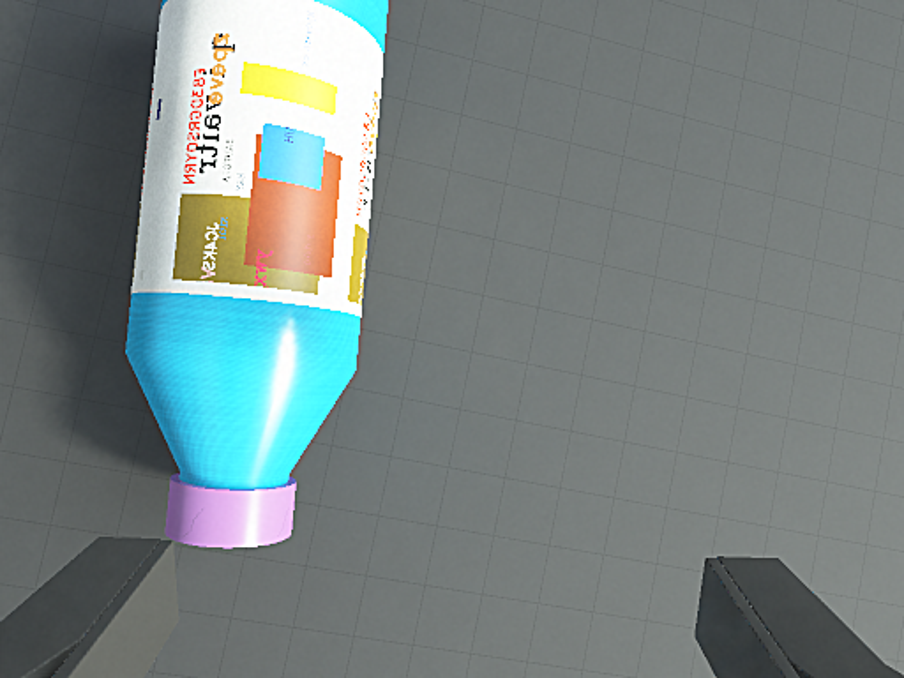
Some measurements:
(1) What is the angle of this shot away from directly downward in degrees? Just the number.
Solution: 8
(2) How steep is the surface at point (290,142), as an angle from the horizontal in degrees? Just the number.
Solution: 20
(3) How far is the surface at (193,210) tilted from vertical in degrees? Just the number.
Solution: 69
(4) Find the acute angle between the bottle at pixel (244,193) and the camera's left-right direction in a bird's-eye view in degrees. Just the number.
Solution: 85
